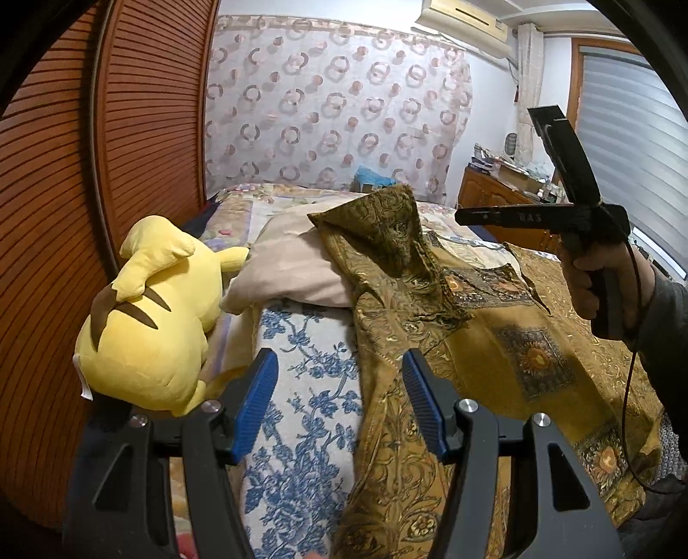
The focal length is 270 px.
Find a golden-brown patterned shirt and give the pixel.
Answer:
[494, 345]

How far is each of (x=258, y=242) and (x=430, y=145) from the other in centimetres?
211.2

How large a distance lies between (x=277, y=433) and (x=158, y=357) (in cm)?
26.1

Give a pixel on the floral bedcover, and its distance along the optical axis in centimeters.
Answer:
[302, 388], 17.6 centimeters

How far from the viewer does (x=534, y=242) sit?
4.540 ft

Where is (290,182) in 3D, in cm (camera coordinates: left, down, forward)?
(40.8, -82.2, 197.3)

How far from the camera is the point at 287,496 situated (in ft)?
0.363

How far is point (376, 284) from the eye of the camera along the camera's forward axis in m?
0.241

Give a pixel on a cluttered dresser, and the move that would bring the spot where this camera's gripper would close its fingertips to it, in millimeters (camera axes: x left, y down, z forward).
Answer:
(494, 193), offset (-1219, -763, 1629)

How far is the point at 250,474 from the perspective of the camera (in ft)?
0.389

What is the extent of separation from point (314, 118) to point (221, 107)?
728 millimetres

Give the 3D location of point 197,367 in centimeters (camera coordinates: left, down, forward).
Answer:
(24.0, 13.6, 38.0)

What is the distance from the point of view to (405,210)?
0.272 meters

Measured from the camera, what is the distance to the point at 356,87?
62.82 inches

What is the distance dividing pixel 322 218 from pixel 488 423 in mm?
271

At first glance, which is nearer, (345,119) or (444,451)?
(444,451)

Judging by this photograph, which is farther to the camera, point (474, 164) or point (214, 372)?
point (474, 164)

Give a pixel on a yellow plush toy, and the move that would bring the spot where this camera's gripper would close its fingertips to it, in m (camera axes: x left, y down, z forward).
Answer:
(150, 322), offset (0.280, 0.020, 0.183)

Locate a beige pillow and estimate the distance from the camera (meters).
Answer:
(291, 267), 0.256 meters

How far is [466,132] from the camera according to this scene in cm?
188.4

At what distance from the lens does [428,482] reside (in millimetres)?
123

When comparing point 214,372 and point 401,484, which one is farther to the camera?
point 214,372
